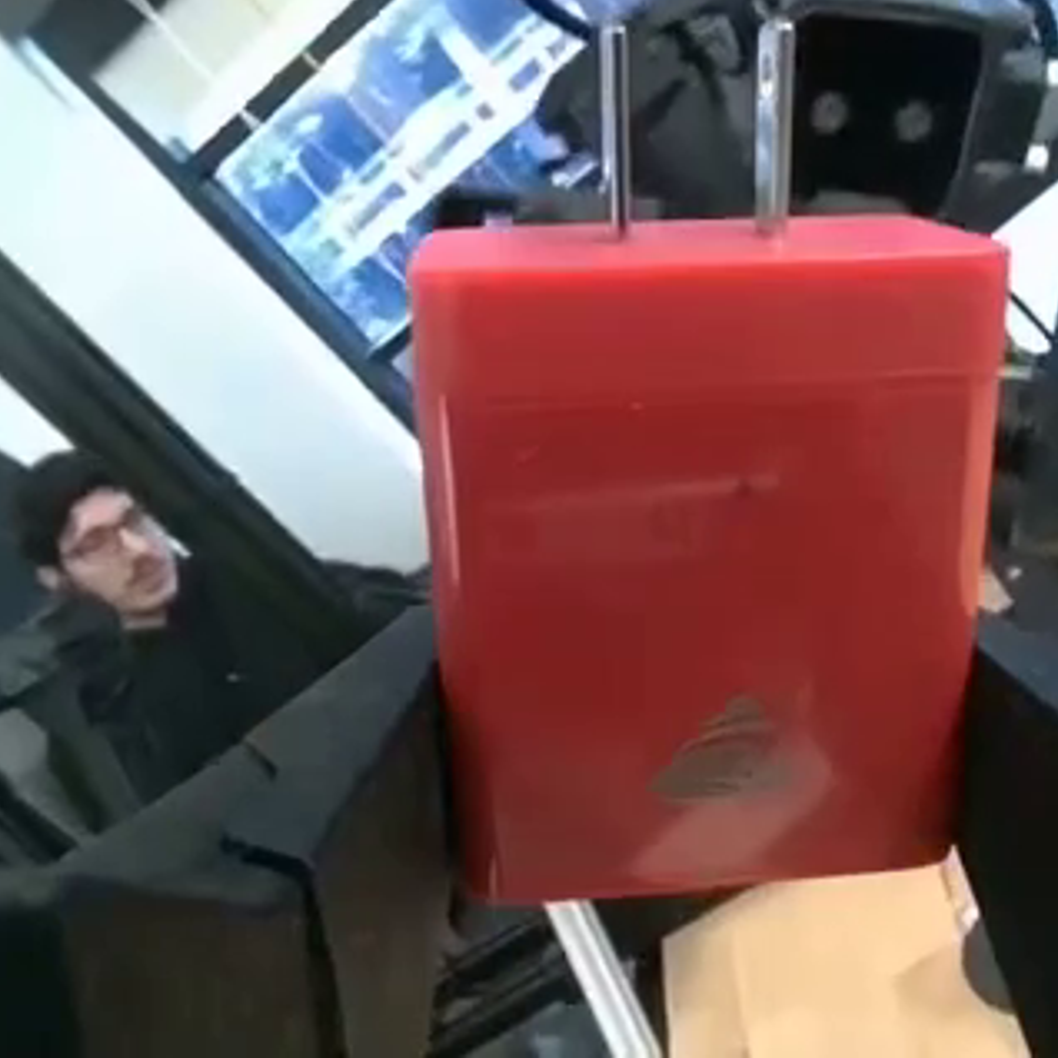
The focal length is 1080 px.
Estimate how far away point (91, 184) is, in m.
2.809
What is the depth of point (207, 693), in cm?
139.2
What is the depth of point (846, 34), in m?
0.230
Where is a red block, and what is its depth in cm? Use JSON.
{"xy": [713, 540], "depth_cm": 8.2}
